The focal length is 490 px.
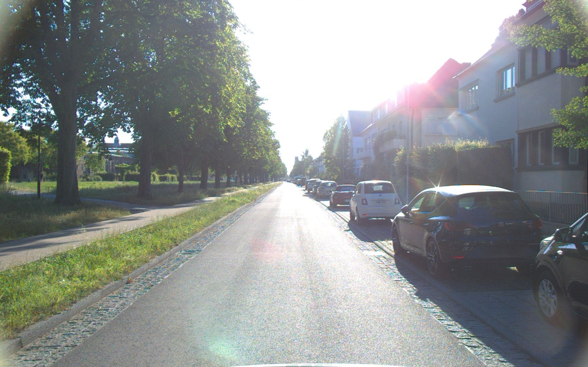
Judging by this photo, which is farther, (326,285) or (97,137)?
(97,137)

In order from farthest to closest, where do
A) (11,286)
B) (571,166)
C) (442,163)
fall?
(442,163) → (571,166) → (11,286)

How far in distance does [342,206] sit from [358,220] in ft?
35.8

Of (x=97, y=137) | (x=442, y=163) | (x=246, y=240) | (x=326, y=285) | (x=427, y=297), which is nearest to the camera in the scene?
(x=427, y=297)

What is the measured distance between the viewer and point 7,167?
49482 millimetres

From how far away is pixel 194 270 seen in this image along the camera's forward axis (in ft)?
28.7

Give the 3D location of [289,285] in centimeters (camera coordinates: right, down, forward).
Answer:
(-14, 152, 751)

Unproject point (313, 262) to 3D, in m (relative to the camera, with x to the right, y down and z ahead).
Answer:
(0.28, 1.52, 9.57)

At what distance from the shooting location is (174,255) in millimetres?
10838

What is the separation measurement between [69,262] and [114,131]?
896 inches

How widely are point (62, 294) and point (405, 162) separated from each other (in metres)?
24.9

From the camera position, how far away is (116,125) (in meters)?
28.1

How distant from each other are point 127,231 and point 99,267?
5.50 metres

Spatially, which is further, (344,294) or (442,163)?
(442,163)

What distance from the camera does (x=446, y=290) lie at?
7278 millimetres

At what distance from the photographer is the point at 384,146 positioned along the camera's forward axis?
45053mm

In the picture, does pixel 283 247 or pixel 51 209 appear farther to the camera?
pixel 51 209

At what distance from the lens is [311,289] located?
7.20 meters

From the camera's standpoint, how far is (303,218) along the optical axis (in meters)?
19.7

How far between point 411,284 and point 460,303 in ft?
3.47

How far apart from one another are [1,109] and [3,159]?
110 ft

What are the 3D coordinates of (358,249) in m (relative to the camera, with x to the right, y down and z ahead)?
(1.41, 1.54, 11.61)

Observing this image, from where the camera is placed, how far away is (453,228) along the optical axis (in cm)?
772
